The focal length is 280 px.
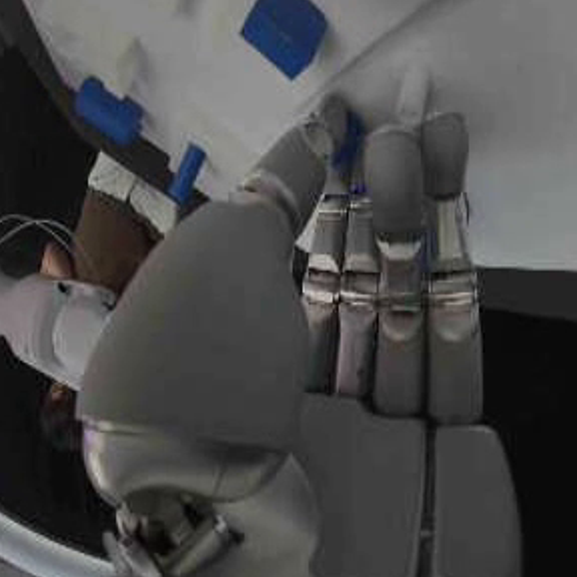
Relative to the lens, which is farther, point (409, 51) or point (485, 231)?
point (485, 231)

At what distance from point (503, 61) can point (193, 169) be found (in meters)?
0.190

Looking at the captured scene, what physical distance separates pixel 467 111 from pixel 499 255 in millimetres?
104

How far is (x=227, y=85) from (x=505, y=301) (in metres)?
0.287

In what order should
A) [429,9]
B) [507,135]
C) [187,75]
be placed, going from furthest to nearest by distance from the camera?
1. [187,75]
2. [507,135]
3. [429,9]

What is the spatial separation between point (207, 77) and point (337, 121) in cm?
7.8

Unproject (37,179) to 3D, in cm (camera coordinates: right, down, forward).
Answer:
(-124.5, -37.5, 94.4)

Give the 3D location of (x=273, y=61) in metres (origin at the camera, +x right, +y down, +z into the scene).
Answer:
(-0.004, -0.054, 0.069)

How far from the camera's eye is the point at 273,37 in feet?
0.200

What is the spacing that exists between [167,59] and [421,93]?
0.135 m

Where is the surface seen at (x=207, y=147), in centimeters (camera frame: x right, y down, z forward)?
(-5.9, -8.1, 18.0)

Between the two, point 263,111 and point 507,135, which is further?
point 263,111

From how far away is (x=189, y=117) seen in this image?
0.160m

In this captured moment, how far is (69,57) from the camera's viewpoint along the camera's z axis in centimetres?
12.9

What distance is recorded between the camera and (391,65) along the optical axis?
0.079 metres

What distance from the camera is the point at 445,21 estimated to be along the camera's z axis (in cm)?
5.6

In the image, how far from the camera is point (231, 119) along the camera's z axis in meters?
0.152

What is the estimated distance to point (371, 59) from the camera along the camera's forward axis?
0.263ft

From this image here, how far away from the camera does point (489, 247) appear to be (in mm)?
145

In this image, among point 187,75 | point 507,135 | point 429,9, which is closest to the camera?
point 429,9

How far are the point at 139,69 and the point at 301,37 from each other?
0.465 ft

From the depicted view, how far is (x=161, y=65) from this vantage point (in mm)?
128
